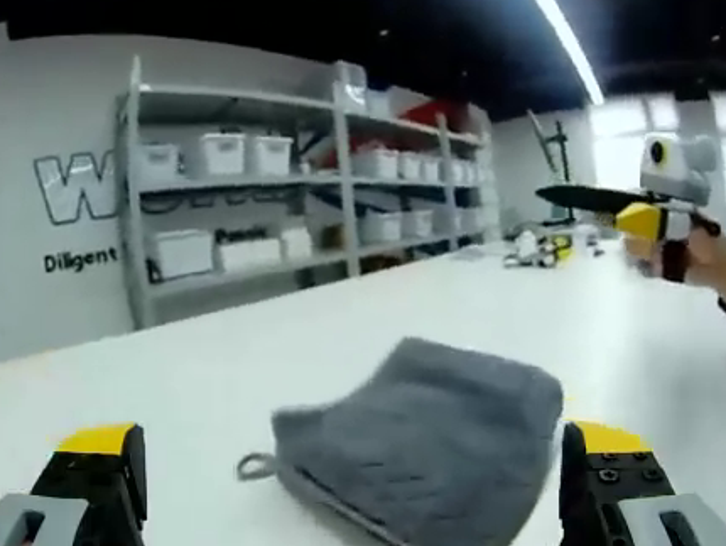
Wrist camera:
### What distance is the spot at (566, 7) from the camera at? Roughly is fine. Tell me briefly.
The spot at (566, 7) lies at roughly 8 feet from the camera.

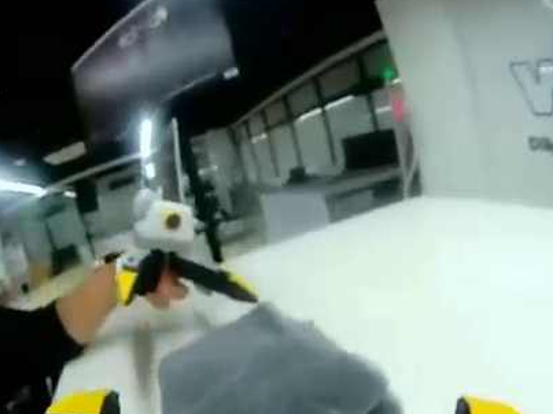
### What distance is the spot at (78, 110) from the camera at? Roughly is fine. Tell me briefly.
The spot at (78, 110) lies at roughly 3 feet from the camera.

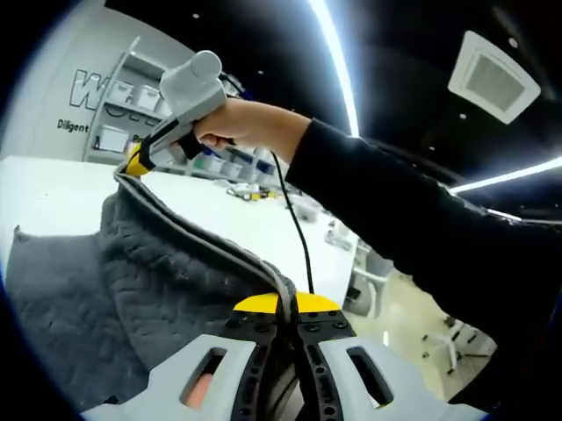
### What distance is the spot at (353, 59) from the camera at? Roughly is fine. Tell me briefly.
The spot at (353, 59) lies at roughly 6 feet from the camera.

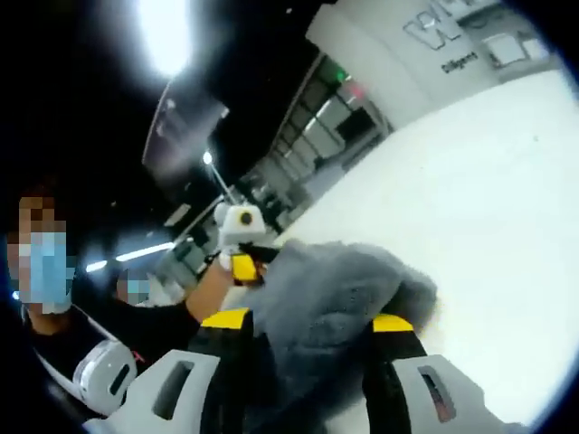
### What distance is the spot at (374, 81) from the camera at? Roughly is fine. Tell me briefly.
The spot at (374, 81) lies at roughly 6 feet from the camera.

